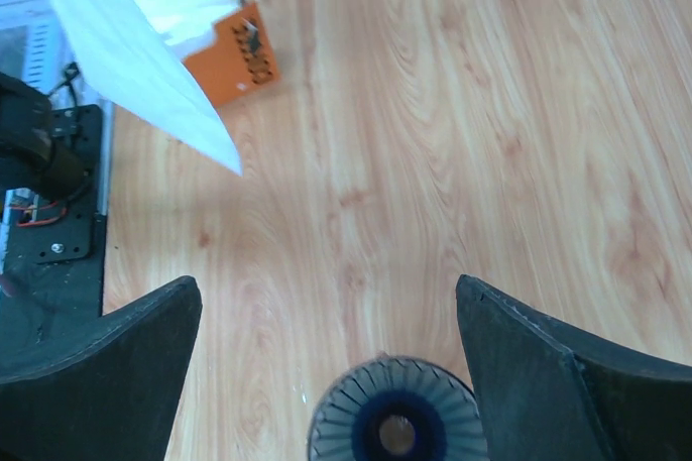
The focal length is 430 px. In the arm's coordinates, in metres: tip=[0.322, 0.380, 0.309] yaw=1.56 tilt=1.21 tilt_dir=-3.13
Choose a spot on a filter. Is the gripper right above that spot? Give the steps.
Filter: pixel (396, 432)
Where the gripper would land: (343, 354)
Gap right in the image ≈ 0.039 m
Gap up in the image ≈ -0.060 m
Image right, in the arm's axes = (cos(yaw), sin(yaw)) = (cos(1.56), sin(1.56)) = (0.011, 1.000)
Image up, in the arm's axes = (-sin(yaw), cos(yaw)) = (-1.000, 0.011)
Move = gap right × image right + gap up × image up = 0.039 × (0.011, 1.000) + (-0.060) × (-1.000, 0.011) = (0.060, 0.038) m
New position = tip + move = (0.322, 0.380) + (0.060, 0.038) = (0.382, 0.418) m
Distance to move = √(0.060² + 0.038²) = 0.071 m
Lined up (within 0.02 m)? 0.071 ≥ 0.02, so no
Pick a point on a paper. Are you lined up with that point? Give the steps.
Paper: pixel (132, 69)
Where the gripper would land: (343, 354)
Gap right in the image ≈ -0.100 m
Gap up in the image ≈ 0.129 m
Image right, in the arm's axes = (cos(yaw), sin(yaw)) = (cos(1.56), sin(1.56)) = (0.011, 1.000)
Image up, in the arm's axes = (-sin(yaw), cos(yaw)) = (-1.000, 0.011)
Move = gap right × image right + gap up × image up = -0.100 × (0.011, 1.000) + 0.129 × (-1.000, 0.011) = (-0.130, -0.099) m
New position = tip + move = (0.322, 0.380) + (-0.130, -0.099) = (0.192, 0.281) m
Distance to move = √((-0.130)² + (-0.099)²) = 0.163 m
Lined up (within 0.02 m)? 0.163 ≥ 0.02, so no
